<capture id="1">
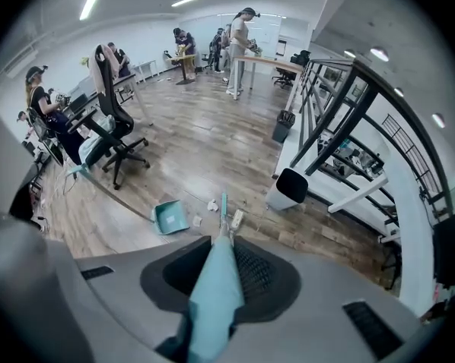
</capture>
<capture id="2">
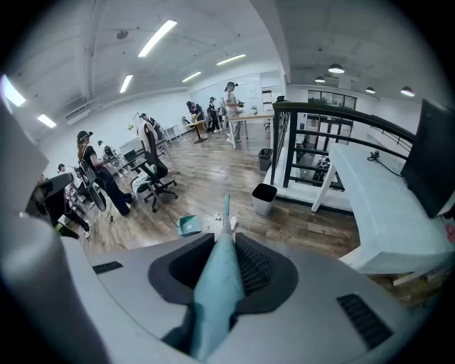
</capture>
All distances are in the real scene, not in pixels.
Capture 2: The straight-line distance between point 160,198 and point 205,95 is 598.5cm.
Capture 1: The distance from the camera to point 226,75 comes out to 277.9cm.
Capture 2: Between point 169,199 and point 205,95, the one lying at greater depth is point 205,95.
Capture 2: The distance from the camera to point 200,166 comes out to 226.3cm.
